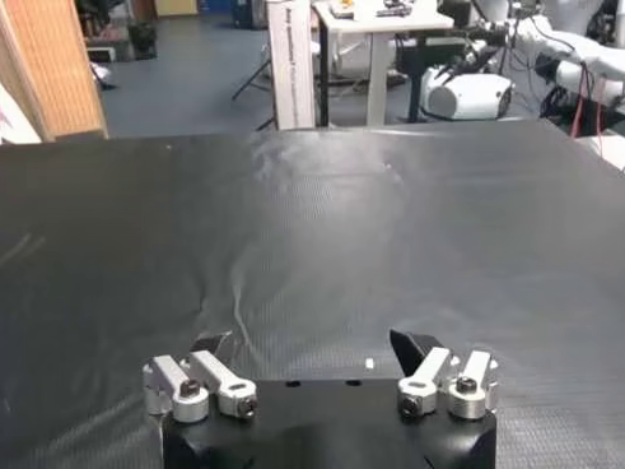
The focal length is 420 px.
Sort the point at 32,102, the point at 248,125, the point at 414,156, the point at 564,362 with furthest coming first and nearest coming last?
the point at 248,125, the point at 32,102, the point at 414,156, the point at 564,362

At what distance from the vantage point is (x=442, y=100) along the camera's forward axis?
2660 mm

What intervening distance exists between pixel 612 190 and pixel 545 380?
27.8 cm

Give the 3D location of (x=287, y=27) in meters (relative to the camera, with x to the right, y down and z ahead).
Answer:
(-0.070, -0.564, 1.148)

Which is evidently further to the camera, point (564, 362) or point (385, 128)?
point (385, 128)

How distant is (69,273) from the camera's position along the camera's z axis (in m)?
0.347

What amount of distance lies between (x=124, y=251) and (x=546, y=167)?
1.502 feet

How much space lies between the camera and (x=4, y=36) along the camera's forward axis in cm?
182.5

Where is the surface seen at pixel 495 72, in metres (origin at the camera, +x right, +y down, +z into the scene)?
(1.328, -1.177, 3.104)

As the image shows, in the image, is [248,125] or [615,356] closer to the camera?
[615,356]

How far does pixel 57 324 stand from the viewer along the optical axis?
0.983 feet

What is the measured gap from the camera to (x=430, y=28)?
1.227m

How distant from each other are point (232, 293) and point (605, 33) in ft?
6.256

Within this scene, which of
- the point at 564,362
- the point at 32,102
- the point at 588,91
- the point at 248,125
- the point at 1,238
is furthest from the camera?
the point at 248,125

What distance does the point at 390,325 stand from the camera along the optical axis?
29.7 cm

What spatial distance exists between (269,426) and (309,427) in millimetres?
14

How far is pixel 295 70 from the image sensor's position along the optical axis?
1215mm

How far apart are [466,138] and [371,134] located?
12.3 cm

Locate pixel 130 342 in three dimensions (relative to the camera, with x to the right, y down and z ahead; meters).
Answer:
(-0.127, 0.075, 0.285)

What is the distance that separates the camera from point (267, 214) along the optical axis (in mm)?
415

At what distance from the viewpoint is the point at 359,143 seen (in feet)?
1.790

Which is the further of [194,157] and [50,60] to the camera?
[50,60]

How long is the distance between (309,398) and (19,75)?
2388 mm
